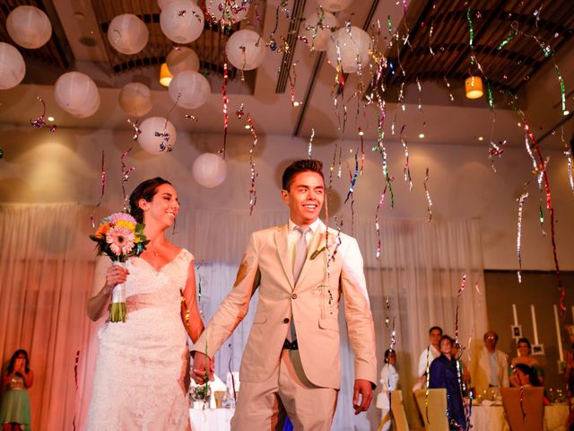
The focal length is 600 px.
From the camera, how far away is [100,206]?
9094 millimetres

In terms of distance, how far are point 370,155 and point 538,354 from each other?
433cm

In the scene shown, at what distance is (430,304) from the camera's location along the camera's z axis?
943cm

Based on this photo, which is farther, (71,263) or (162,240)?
(71,263)

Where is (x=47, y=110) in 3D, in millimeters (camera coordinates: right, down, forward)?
(-3614, -1574, 9039)

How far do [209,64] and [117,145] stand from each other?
224cm

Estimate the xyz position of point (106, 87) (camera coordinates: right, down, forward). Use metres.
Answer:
(-2.48, -1.75, 8.22)

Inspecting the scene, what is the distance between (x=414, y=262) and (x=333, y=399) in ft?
23.9

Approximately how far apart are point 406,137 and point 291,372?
7955 millimetres

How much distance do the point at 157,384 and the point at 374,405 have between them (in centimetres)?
691

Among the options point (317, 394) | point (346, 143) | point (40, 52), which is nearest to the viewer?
point (317, 394)

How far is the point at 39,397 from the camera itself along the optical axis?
330 inches

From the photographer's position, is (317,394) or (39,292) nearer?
(317,394)

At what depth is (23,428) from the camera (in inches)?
299

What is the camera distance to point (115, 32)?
559cm

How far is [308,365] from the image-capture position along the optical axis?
2582 millimetres

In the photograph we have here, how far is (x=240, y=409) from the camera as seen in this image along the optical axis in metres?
2.62

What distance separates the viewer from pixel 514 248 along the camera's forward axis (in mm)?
9992

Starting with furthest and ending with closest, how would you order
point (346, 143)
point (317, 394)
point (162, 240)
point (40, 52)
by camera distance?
point (346, 143) > point (40, 52) > point (162, 240) > point (317, 394)

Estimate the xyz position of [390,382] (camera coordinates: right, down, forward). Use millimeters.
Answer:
(1520, 2455, 8805)

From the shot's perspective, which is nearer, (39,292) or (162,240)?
(162,240)

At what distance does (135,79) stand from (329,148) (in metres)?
3.40

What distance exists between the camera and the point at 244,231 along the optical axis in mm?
9352
